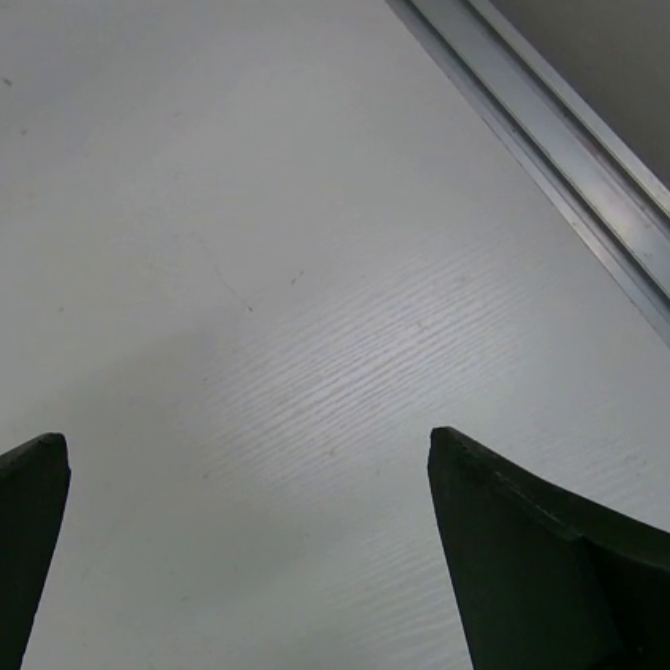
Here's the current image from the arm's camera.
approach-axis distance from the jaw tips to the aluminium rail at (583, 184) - 227 mm.
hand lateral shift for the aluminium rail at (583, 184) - Right: 188 mm.
